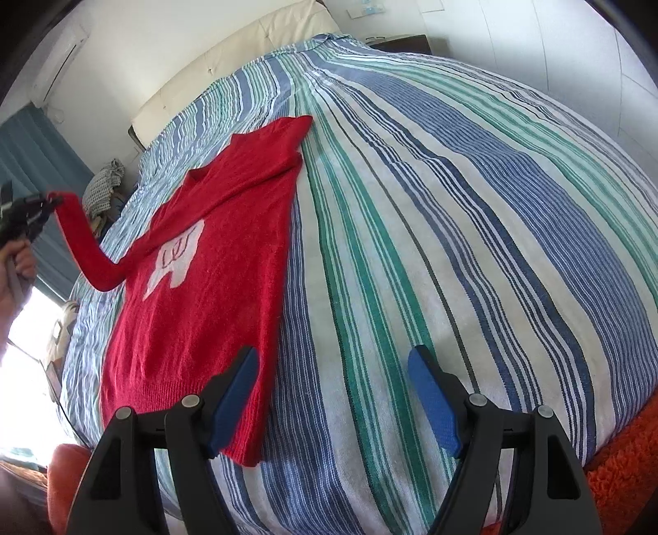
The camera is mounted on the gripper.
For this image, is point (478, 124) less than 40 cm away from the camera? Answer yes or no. yes
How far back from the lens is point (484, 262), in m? 0.125 m
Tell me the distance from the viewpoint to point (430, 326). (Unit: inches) 4.8 in
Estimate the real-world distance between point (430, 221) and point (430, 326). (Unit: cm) 7.1 cm
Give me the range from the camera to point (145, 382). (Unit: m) 0.180 m
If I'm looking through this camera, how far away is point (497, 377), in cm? 9.5 cm
